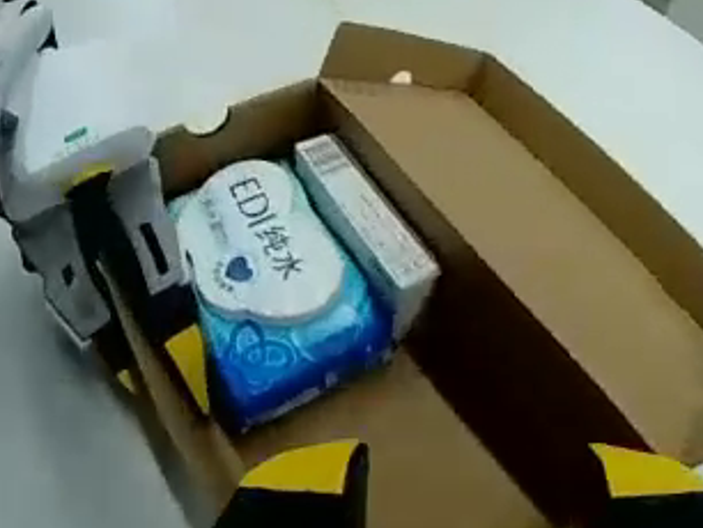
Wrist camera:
How far away from the viewer does the spot at pixel [219, 90] sit?
A) 211 mm B) 427 mm

B

Which object lies further away from the lens, the white table seen at [240, 17] or the slim white packet seen at [368, 235]?
A) the white table B) the slim white packet

A

Which has the larger distance to the camera, the spot at pixel [99, 113] or the spot at pixel [469, 313]?
A) the spot at pixel [99, 113] B) the spot at pixel [469, 313]

A

Estimate the camera's range to the open brown cardboard shoe box seen at [607, 258].
A) 153 mm B) 274 mm

B

In this image, which is closer: the spot at pixel [453, 132] or the spot at pixel [428, 421]?
A) the spot at pixel [428, 421] B) the spot at pixel [453, 132]

A

What's the range from the camera to the spot at pixel [520, 359]?
A) 540 mm B) 143 mm C) 346 mm D) 222 mm

D

Depth reading at the spot at pixel [701, 3]?
A) 362 mm B) 2033 mm C) 1144 mm D) 644 mm

B

